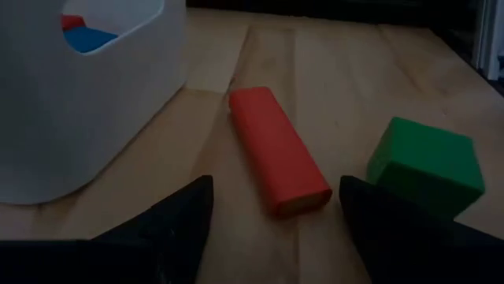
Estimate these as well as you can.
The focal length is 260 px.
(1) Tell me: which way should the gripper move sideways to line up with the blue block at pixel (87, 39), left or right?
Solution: Left
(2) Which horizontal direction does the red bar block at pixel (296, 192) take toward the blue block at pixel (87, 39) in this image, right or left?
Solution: Left
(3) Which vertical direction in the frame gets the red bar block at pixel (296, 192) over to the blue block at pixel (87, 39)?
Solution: Up
